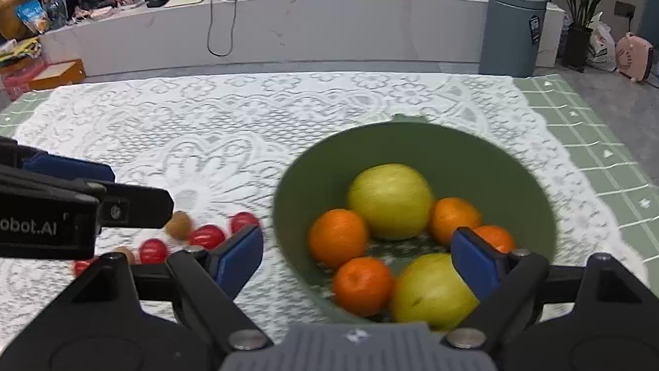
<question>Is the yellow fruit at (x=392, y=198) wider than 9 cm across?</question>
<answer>No</answer>
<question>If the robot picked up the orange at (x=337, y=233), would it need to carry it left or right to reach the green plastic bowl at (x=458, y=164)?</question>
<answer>Right</answer>
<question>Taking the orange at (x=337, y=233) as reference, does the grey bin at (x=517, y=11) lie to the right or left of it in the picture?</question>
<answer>Right</answer>
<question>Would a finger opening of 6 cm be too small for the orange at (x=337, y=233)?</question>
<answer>No</answer>
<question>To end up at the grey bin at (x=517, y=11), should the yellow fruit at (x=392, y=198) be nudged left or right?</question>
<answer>Right</answer>
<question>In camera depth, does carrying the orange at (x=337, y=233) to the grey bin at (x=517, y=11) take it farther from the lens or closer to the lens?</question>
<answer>Farther</answer>
